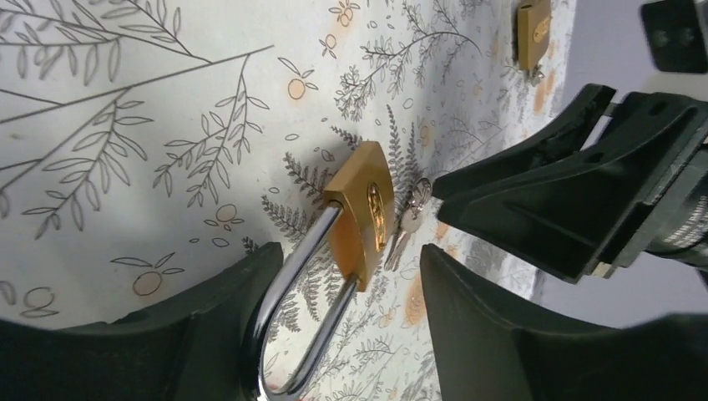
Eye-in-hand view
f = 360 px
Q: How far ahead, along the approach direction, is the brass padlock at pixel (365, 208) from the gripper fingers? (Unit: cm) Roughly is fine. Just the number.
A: 2
